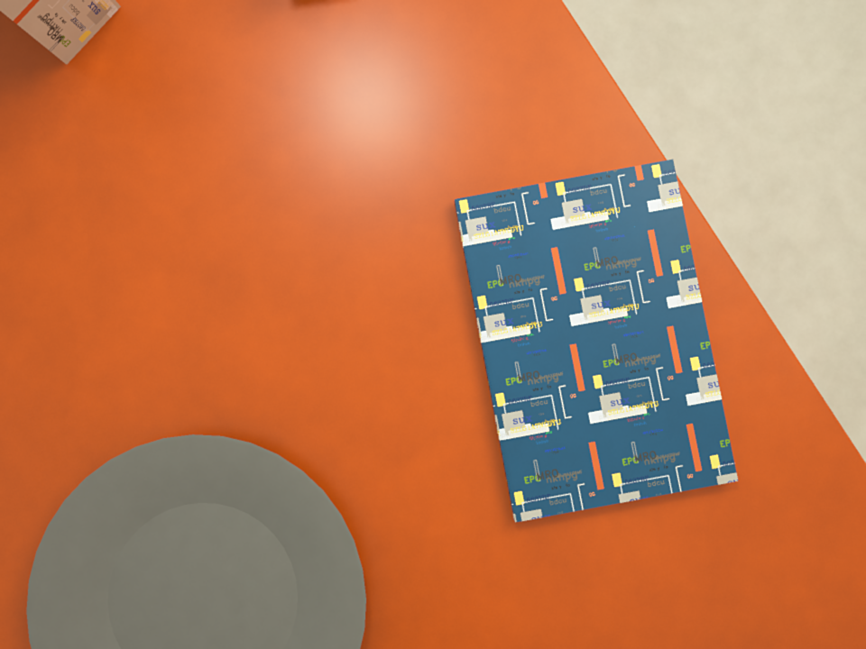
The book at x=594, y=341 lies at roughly 57.7 centimetres from the camera.
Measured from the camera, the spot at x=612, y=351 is 57.7 centimetres away.
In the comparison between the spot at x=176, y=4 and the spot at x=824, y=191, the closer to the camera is the spot at x=176, y=4.
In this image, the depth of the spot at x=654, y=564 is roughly 58.0 centimetres.
